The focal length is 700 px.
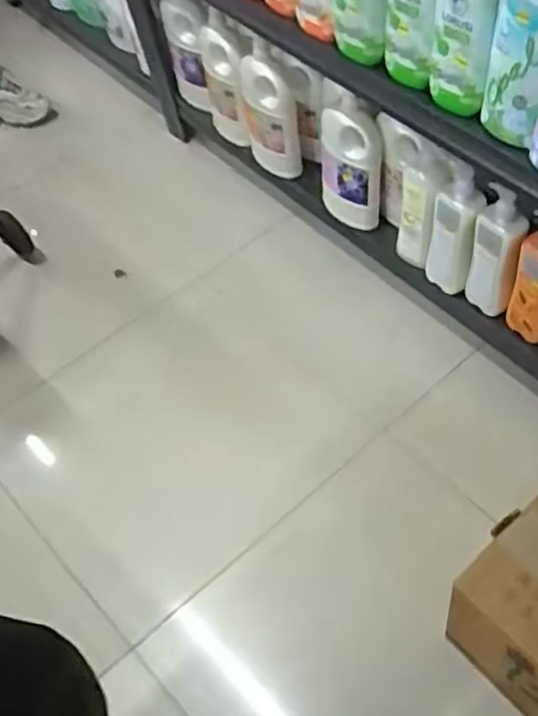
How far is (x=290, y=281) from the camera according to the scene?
5.261ft

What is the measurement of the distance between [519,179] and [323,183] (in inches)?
20.45

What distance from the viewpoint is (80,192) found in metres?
1.896

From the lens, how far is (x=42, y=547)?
1.343 metres

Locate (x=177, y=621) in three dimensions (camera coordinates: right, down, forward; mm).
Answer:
(-168, 518, 1384)

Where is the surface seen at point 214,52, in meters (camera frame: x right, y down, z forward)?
(-0.092, -0.610, 1.535)

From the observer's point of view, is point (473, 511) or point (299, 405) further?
point (299, 405)

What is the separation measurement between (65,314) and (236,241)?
1.365 feet

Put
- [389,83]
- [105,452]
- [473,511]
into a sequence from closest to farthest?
[389,83] < [473,511] < [105,452]

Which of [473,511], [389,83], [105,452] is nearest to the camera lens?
[389,83]

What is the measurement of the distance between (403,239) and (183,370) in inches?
21.44

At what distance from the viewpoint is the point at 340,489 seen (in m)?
1.429

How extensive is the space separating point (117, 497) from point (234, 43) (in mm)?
916

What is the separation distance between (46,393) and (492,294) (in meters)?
0.900

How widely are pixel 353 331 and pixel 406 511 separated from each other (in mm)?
410

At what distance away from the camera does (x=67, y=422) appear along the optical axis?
4.916 feet

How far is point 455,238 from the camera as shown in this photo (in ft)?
4.115

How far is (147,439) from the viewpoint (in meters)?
1.488

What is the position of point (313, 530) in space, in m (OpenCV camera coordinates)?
(0.098, 0.360, 1.433)

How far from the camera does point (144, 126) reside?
1933 mm

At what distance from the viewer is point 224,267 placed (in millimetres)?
1649
